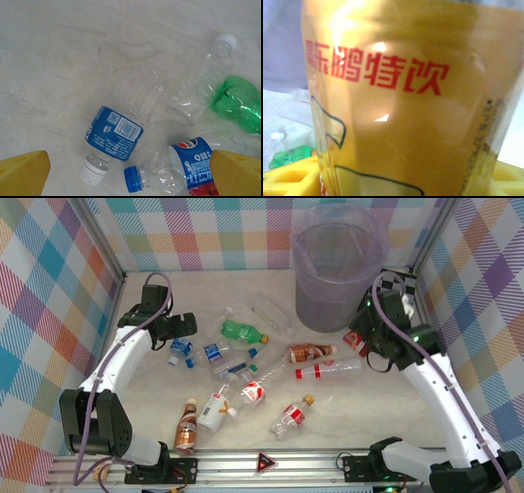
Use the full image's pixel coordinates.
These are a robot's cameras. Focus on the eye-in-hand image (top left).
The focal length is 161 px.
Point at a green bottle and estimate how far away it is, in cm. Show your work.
Pixel: (240, 102)
Edge pixels: (234, 121), (254, 86)
Apparent span = sqrt((254 - 234)^2 + (121 - 86)^2) = 40 px
Actual span ≈ 5.5 cm
Distance from the camera = focal length * actual span / apparent span = 161 * 5.5 / 40 = 22.1 cm
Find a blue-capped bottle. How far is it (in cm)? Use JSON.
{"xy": [179, 167], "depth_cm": 18.6}
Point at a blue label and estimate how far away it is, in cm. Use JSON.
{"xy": [114, 136], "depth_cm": 17.6}
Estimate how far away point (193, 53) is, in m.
0.265
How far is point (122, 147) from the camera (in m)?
0.179
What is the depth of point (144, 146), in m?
0.240
